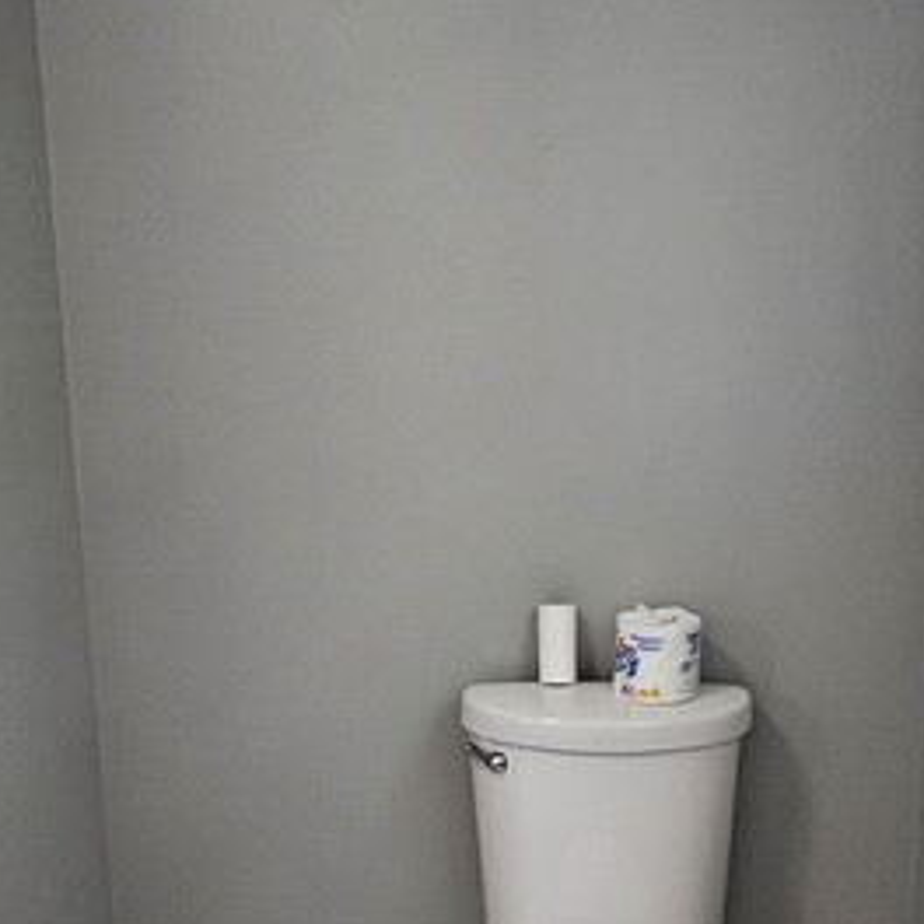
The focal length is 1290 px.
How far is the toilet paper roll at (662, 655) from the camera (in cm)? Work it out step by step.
Edges: (656, 606), (657, 705)
True size ~ 13.5 cm
Apparent size = sqrt((657 - 656)**2 + (705 - 606)**2) = 99 px
Distance = focal length * true size / apparent size = 1290 * 13.5 / 99 = 175.9 cm
